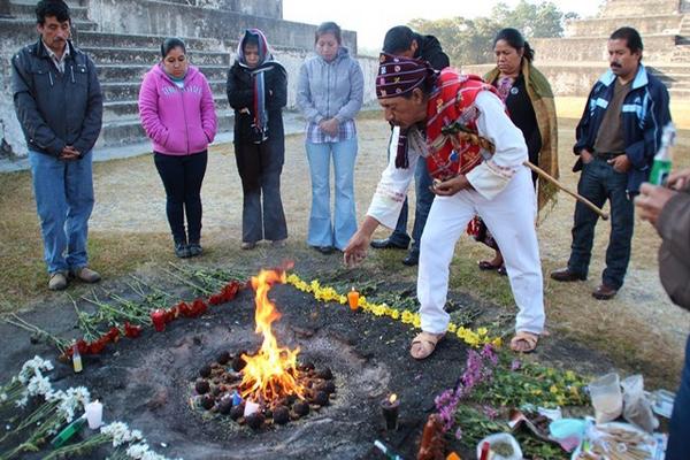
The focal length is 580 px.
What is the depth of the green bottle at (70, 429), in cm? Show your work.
Edges: (52, 445), (85, 418)
Real size ≈ 22.1 cm
Size in pixels = √((85 − 52)² + (445 − 418)²) = 43 px
Depth = focal length × real size ÷ size in pixels = 580 × 22.1 ÷ 43 = 298.1 cm
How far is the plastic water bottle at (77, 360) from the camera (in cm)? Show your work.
Edges: (75, 344), (78, 373)
Real size ≈ 18.1 cm
Size in pixels = √((78 − 75)² + (373 − 344)²) = 29 px
Depth = focal length × real size ÷ size in pixels = 580 × 18.1 ÷ 29 = 362.0 cm
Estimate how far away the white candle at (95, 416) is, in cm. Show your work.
Edges: (94, 400), (93, 429)
Real size ≈ 15.3 cm
Size in pixels = √((94 − 93)² + (429 − 400)²) = 29 px
Depth = focal length × real size ÷ size in pixels = 580 × 15.3 ÷ 29 = 306.0 cm
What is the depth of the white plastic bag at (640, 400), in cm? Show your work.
Edges: (630, 375), (650, 432)
Real size ≈ 31.5 cm
Size in pixels = √((650 − 630)² + (432 − 375)²) = 60 px
Depth = focal length × real size ÷ size in pixels = 580 × 31.5 ÷ 60 = 304.5 cm
